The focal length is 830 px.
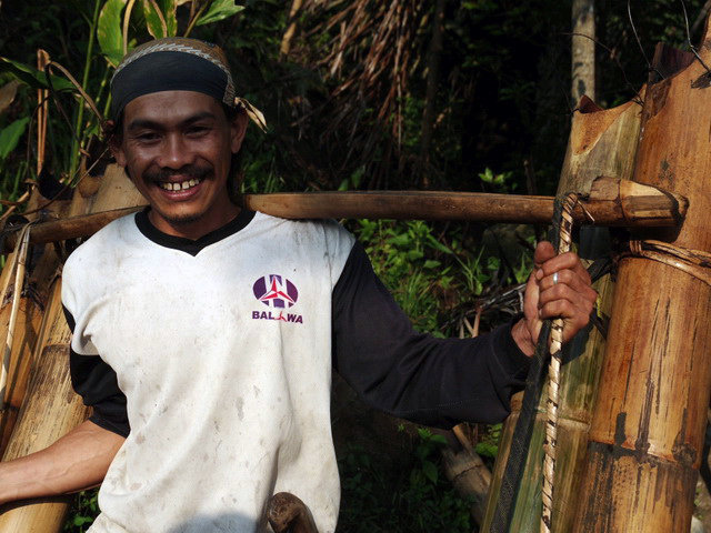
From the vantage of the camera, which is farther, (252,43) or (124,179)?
(252,43)

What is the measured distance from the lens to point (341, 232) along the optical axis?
2.18 m

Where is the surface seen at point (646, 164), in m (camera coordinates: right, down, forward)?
(0.64, -0.23, 1.88)

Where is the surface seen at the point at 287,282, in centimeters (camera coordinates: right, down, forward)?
(-17, 4, 204)

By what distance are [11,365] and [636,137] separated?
1.97 metres

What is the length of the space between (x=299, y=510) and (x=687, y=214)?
1.08 metres

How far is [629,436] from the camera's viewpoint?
1.75 metres

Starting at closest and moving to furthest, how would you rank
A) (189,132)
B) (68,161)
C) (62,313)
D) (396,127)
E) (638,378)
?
(638,378)
(189,132)
(62,313)
(68,161)
(396,127)

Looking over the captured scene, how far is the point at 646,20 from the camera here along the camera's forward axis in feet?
15.0

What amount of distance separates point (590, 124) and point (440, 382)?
780 mm

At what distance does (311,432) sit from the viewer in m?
2.06

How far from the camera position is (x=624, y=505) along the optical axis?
1.73 metres

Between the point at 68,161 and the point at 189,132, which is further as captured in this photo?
the point at 68,161

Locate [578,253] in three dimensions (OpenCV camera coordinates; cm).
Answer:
(57, -3, 217)

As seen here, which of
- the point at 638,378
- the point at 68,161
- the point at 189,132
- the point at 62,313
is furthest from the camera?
the point at 68,161

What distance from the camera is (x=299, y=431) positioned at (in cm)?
205

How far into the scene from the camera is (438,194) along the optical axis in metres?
1.96

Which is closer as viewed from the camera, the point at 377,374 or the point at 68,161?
the point at 377,374

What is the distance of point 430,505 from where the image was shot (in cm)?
335

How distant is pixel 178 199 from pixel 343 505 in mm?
1818

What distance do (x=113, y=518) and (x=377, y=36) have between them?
3.52 metres

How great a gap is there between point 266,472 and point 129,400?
1.31ft

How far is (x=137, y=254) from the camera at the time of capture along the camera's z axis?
2.11 m
